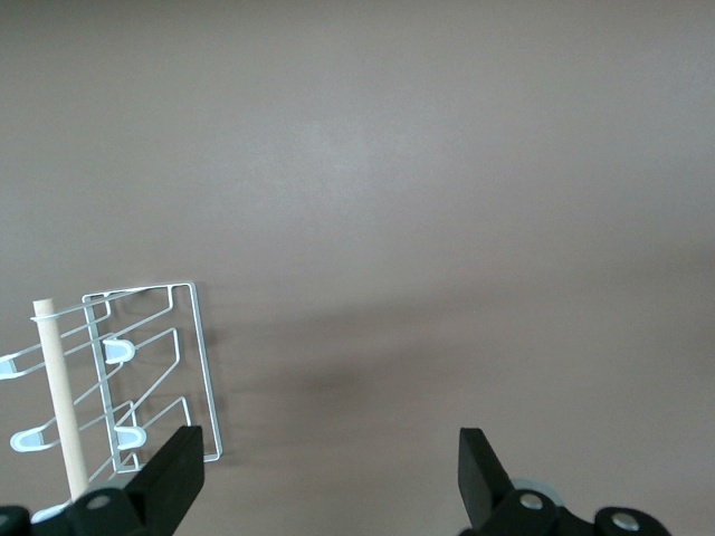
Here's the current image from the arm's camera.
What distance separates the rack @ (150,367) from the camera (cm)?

53.5 cm

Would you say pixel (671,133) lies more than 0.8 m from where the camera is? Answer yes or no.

no

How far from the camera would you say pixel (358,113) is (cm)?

50.1 cm

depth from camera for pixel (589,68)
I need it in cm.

50.1 cm

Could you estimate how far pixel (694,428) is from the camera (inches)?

21.9 in

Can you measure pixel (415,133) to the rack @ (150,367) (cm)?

43.1 cm

